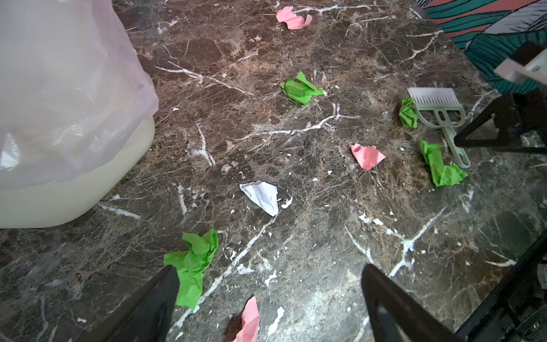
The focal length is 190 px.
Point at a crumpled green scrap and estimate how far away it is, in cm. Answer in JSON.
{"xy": [192, 264], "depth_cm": 21.8}
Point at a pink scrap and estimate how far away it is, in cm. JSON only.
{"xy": [250, 321], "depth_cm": 22.4}
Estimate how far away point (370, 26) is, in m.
0.44
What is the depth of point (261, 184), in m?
0.26
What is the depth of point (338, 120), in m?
0.34
